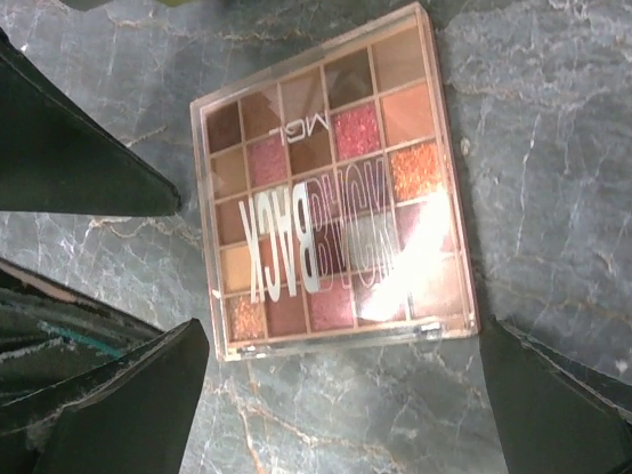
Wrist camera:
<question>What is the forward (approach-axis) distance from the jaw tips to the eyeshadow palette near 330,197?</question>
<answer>Around 0.052 meters</answer>
